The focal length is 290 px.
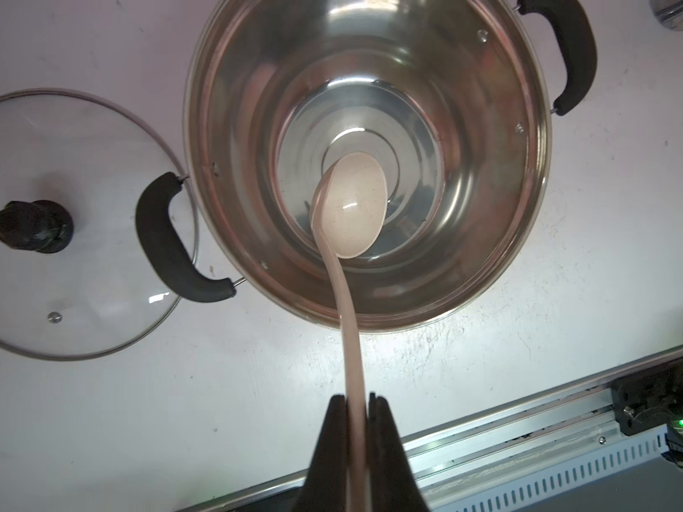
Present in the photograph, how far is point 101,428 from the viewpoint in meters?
0.332

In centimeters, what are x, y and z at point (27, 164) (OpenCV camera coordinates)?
(-30.2, -8.3, 29.9)

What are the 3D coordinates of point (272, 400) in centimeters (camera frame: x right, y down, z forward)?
(-7.8, 15.7, 34.0)

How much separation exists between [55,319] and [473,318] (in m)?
0.444

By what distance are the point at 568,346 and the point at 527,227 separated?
0.746ft

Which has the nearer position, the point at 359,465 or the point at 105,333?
the point at 359,465

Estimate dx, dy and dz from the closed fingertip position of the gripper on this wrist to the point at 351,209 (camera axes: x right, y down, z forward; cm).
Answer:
(0.3, -9.0, 17.0)

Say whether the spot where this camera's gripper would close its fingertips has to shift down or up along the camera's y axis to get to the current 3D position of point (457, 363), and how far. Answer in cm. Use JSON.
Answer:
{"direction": "down", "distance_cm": 7.3}

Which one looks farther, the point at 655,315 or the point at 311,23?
the point at 655,315

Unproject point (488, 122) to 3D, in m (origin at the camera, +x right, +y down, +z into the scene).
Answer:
(0.140, -0.119, 0.261)

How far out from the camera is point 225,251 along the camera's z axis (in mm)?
200

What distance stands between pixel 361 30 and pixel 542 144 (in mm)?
172

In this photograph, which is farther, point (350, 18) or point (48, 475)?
point (48, 475)

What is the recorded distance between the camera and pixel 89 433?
13.08 inches

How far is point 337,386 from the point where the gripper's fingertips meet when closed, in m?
0.264

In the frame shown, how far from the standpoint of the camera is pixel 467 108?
0.896 ft

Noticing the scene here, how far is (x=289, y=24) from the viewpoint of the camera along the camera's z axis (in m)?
0.214

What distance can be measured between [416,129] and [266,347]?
0.285 metres

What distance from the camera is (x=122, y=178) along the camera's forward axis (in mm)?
303

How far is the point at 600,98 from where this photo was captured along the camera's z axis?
322mm

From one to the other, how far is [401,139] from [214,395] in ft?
1.117

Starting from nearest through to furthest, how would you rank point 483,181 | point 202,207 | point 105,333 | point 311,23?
point 202,207, point 311,23, point 483,181, point 105,333

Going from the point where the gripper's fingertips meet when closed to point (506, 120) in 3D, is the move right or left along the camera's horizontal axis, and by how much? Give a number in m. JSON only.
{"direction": "right", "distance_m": 0.140}

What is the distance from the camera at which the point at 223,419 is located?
1.112 ft

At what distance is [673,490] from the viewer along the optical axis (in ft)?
1.196

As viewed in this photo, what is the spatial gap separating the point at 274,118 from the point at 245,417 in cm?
30.4

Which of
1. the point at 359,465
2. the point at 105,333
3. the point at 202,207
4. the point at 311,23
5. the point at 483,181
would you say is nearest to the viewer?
the point at 359,465
